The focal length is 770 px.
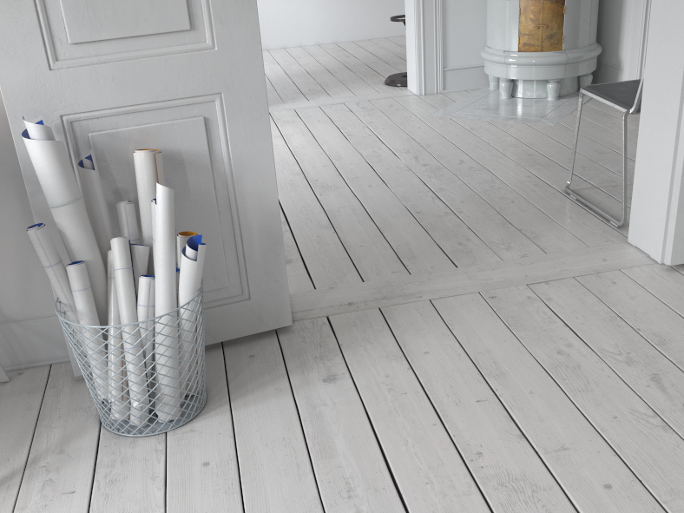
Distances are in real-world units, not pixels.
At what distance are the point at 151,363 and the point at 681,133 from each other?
1777 millimetres

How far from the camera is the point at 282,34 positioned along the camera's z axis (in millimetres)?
7800

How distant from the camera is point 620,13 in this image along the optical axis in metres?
4.96

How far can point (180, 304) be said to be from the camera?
1.95 m

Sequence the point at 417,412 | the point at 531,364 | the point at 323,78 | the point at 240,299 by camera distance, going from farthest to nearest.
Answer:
1. the point at 323,78
2. the point at 240,299
3. the point at 531,364
4. the point at 417,412

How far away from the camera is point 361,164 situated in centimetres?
404

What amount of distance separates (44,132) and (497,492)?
136cm

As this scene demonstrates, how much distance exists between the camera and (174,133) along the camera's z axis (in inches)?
82.1

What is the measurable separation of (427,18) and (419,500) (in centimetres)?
417

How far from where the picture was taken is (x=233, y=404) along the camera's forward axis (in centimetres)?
209

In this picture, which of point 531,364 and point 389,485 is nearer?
point 389,485

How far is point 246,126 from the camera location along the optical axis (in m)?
2.15

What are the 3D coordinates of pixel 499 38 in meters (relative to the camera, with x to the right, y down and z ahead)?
(1.01, -1.40, 5.01)

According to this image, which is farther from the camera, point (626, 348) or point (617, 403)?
point (626, 348)

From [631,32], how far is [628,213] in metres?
2.19

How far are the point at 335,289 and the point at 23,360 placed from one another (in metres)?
1.03

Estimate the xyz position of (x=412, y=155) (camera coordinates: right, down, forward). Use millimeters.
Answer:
(376, -534, 4109)

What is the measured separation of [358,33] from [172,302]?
6.50 m

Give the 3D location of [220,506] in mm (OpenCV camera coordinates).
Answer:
(-273, 564, 1719)

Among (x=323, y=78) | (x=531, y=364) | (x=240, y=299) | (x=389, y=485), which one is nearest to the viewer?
(x=389, y=485)

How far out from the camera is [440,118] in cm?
480

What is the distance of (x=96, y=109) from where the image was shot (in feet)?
6.54

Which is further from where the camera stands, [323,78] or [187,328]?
[323,78]
